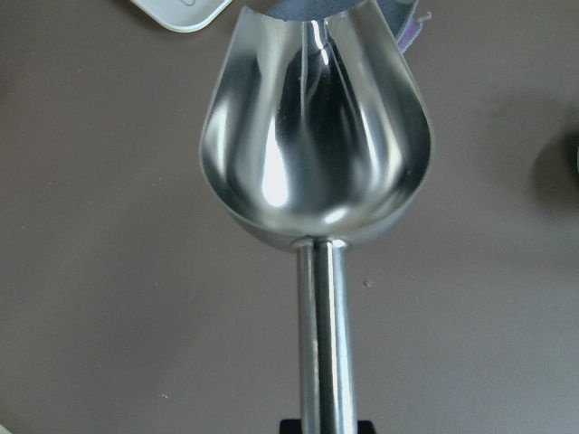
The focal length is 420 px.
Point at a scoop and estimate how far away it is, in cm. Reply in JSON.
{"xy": [317, 133], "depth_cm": 14.8}
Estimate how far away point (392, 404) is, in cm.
35.2
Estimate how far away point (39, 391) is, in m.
0.34
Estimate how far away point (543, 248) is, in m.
0.39
